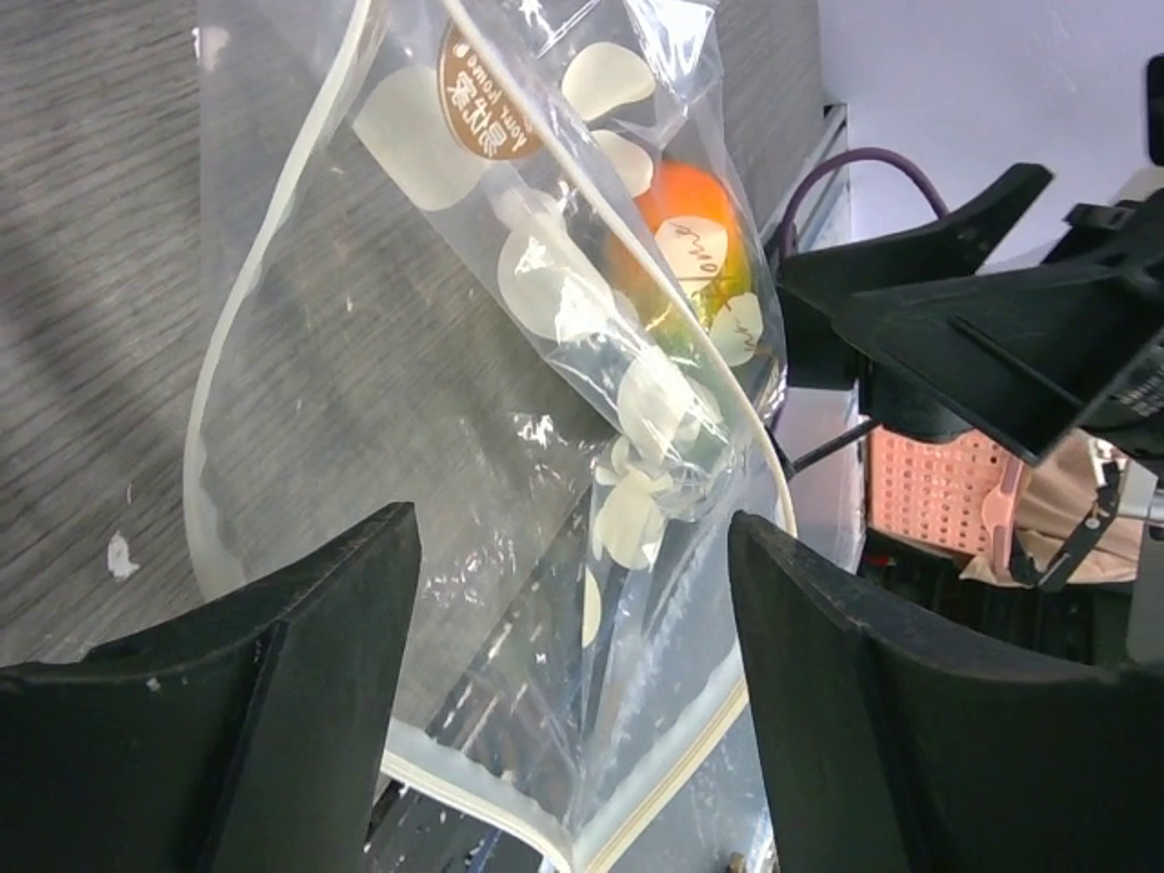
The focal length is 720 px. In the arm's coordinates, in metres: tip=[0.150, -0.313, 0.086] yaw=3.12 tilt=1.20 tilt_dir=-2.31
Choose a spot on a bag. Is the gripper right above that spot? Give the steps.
Bag: pixel (559, 444)
Spot straight below the gripper: (331, 487)
Offset right in the image ≈ 0.110 m
Offset up in the image ≈ 0.001 m
Image right, in the arm's axes = (cos(yaw), sin(yaw)) = (cos(3.12), sin(3.12)) = (-1.000, 0.022)
Image up, in the arm's axes = (-sin(yaw), cos(yaw)) = (-0.022, -1.000)
Move = offset right × image right + offset up × image up = 0.110 × (-1.000, 0.022) + 0.001 × (-0.022, -1.000) = (-0.110, 0.001) m
New position = tip + move = (0.150, -0.313) + (-0.110, 0.001) = (0.040, -0.312) m
Length of the move = √((-0.110)² + 0.001²) = 0.110 m
Lined up (within 0.02 m)? 0.110 ≥ 0.02, so no
